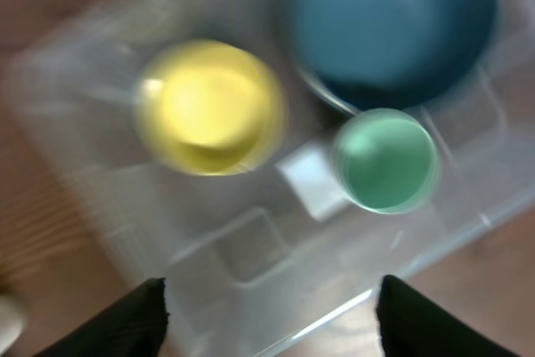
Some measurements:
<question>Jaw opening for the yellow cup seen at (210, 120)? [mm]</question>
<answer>120 mm</answer>
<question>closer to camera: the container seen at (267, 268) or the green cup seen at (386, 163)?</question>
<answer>the green cup</answer>
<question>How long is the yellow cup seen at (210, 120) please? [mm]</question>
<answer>168 mm</answer>
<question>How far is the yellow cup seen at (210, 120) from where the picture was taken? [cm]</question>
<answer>32 cm</answer>
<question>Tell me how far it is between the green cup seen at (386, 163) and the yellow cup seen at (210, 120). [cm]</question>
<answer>18 cm</answer>
